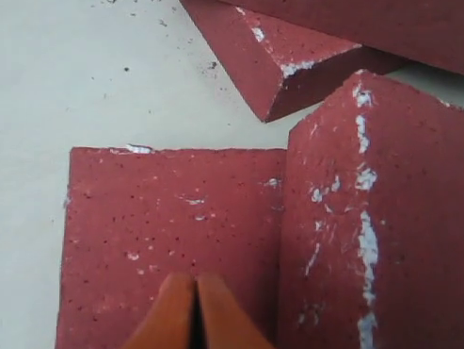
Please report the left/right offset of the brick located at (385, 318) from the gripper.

4.8 centimetres right

